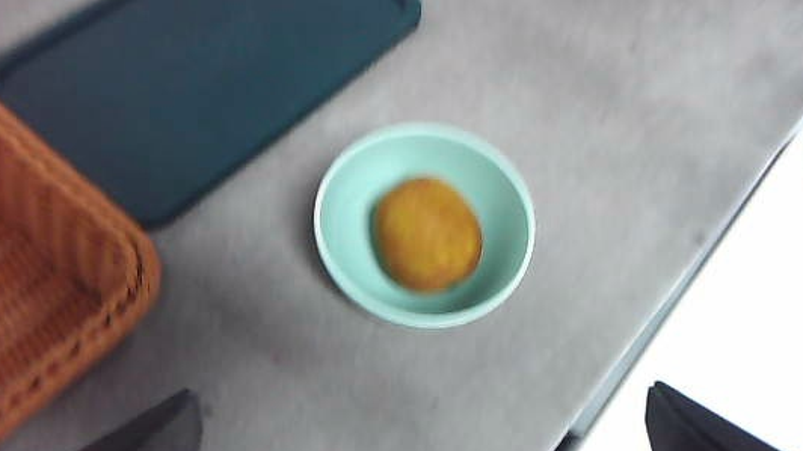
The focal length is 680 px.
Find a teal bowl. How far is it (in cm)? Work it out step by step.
Location: (400, 153)
Edge pixels: (314, 226), (533, 226)
Span in the image = 533 - 314 = 219 px
Real span ≈ 12.5 cm
Depth = focal length · real span / span in the image = 680 · 12.5 / 219 = 38.8 cm
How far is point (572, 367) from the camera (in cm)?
40.1
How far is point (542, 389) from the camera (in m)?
0.39
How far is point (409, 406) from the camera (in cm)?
37.9
